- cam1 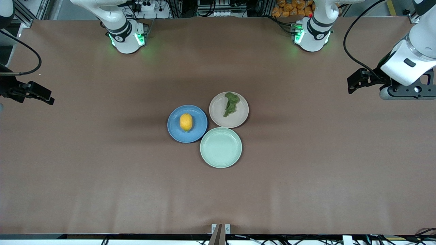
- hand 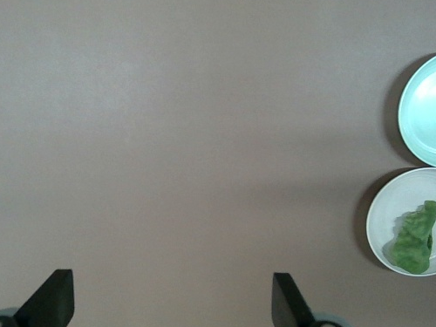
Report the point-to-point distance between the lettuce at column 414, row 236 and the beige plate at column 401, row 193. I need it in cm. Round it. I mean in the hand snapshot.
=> 8 centimetres
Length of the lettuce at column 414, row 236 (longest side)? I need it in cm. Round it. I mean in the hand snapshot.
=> 11 centimetres
